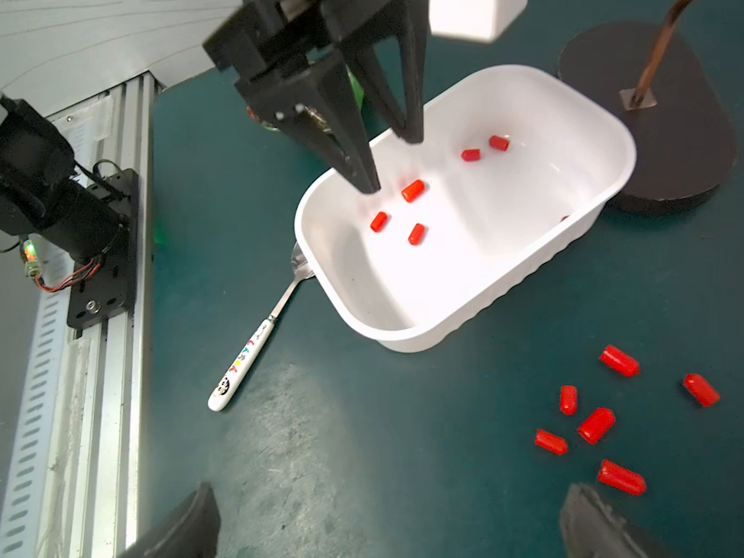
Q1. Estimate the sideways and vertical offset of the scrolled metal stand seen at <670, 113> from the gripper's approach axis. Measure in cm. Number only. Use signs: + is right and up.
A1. [25.9, 8.8]

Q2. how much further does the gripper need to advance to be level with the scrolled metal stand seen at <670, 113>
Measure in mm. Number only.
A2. 308

